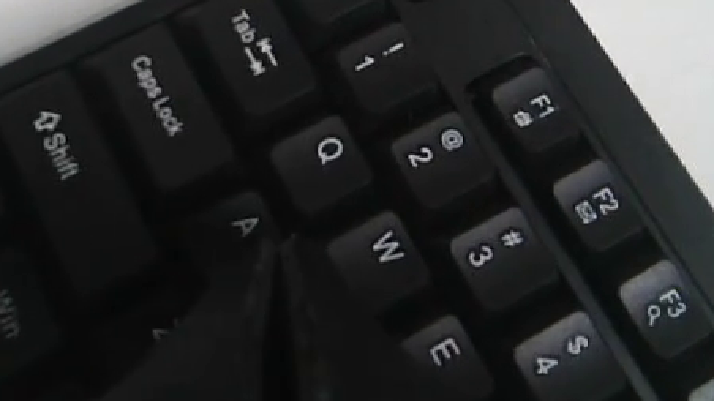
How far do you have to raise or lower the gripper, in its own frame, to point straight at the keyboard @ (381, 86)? The gripper should go 3.1 centimetres up.
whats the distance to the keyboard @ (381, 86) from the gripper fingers Something like 4.6 centimetres.
